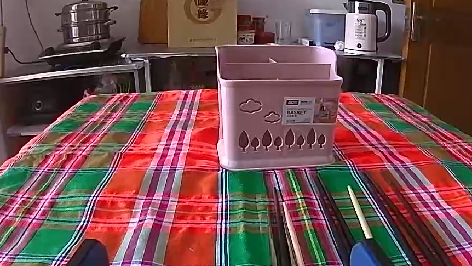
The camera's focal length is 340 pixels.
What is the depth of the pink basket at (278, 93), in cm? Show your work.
Real span ~ 14.0 cm
Edges: (219, 107), (337, 106)
Span in the image = sqrt((337 - 219)**2 + (107 - 106)**2) = 118 px
Distance = focal length * real span / span in the image = 340 * 14.0 / 118 = 40.3 cm
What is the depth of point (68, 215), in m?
0.308
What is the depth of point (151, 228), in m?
0.293
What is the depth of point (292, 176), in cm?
38.0
